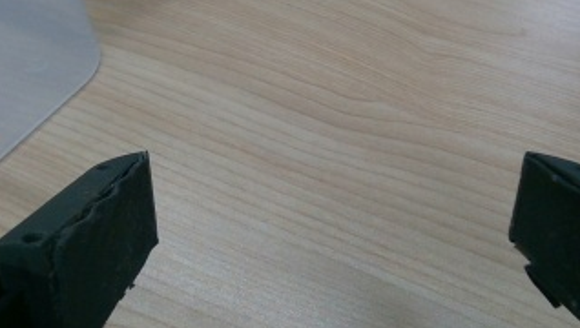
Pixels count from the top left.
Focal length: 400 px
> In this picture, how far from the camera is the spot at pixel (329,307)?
About 13.6 cm from the camera.
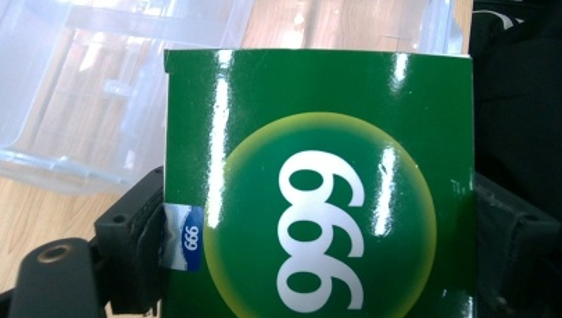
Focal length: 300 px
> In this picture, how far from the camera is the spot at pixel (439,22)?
About 21.1 cm from the camera.
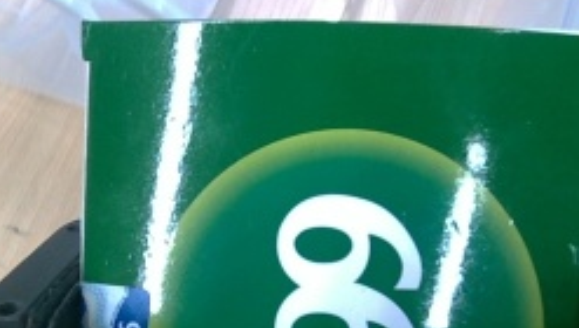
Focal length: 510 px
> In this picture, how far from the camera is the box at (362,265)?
About 7.1 cm from the camera.
